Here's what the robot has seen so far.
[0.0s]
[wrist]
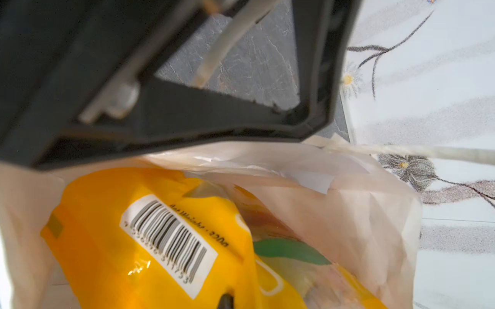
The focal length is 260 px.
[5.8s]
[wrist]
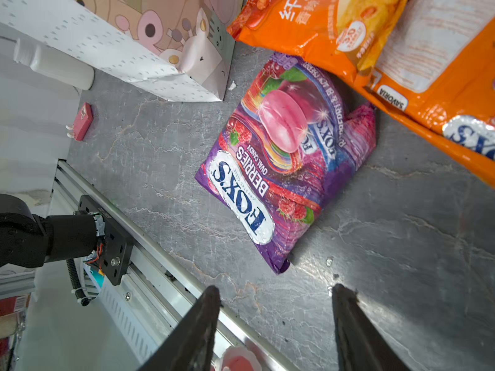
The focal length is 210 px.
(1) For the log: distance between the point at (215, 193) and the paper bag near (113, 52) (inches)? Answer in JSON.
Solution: {"result_in": 5.9}
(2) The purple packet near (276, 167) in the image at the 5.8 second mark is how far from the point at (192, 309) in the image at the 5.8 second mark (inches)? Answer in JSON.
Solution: {"result_in": 3.9}
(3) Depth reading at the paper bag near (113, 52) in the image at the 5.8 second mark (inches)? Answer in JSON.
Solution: {"result_in": 8.0}
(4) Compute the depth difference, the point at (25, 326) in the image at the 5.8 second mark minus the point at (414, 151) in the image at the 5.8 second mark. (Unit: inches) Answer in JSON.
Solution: {"result_in": 18.9}
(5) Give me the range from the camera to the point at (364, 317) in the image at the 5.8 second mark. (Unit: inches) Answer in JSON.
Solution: {"result_in": 2.7}
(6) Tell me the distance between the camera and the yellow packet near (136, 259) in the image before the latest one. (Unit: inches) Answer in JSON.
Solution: {"result_in": 4.1}
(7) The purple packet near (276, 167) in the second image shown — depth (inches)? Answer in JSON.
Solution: {"result_in": 6.1}
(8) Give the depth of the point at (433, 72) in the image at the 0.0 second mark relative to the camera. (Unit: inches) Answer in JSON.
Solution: {"result_in": 18.0}
